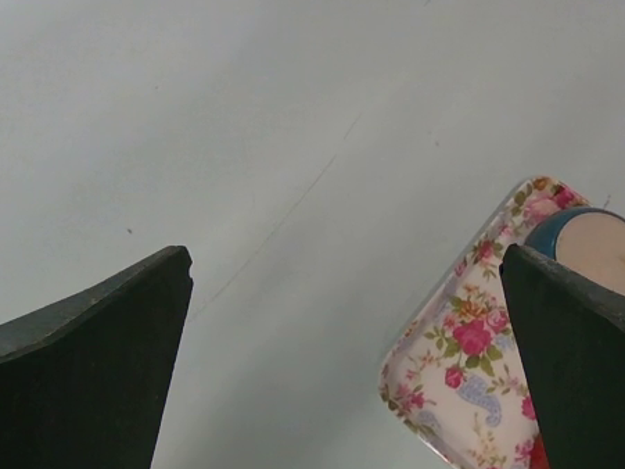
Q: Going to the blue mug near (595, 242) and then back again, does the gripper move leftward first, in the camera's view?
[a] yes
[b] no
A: b
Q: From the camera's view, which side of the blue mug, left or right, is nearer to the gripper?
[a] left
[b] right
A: a
